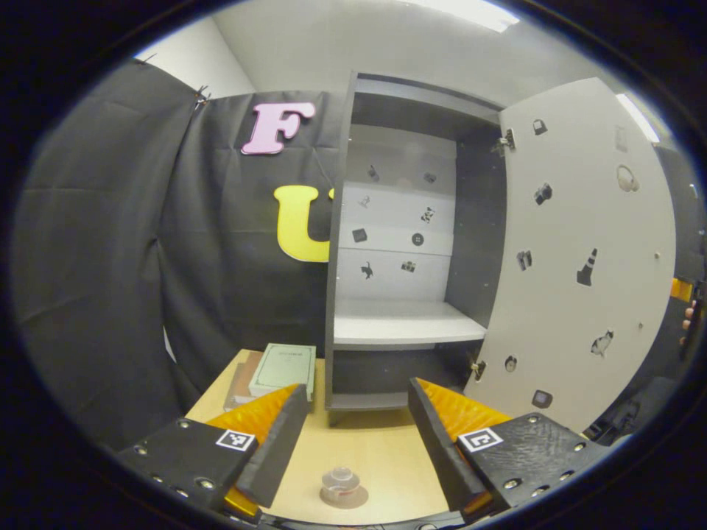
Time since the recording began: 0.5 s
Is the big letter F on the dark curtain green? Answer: No, the letter F is pink.
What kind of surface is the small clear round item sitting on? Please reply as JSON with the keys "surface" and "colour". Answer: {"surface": "wooden tabletop", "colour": "light tan"}
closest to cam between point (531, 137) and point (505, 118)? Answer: point (531, 137)
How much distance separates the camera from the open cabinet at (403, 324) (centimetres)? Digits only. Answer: 53.9
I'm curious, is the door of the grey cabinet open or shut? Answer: Wide open
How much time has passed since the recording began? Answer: 0.5 s have passed since the recording began.
